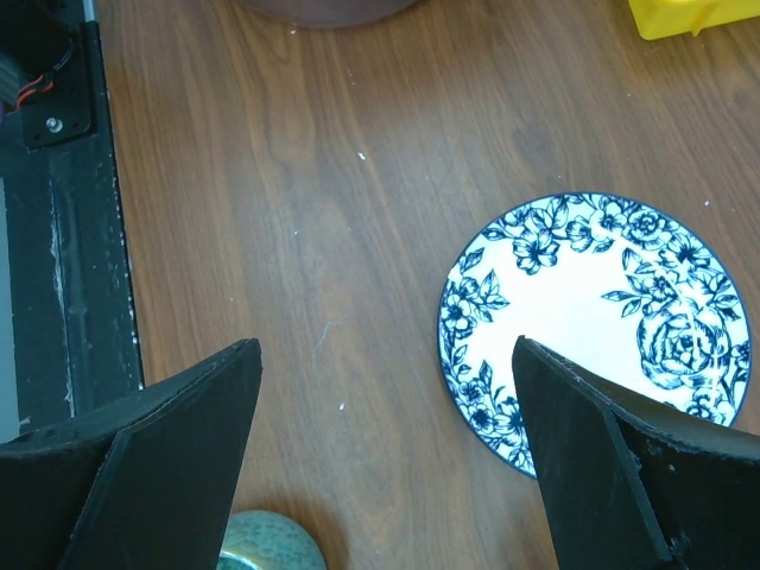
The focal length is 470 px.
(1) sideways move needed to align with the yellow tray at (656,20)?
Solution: right by 214 mm
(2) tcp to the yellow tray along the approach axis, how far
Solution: 320 mm
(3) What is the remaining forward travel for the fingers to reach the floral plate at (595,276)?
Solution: 151 mm
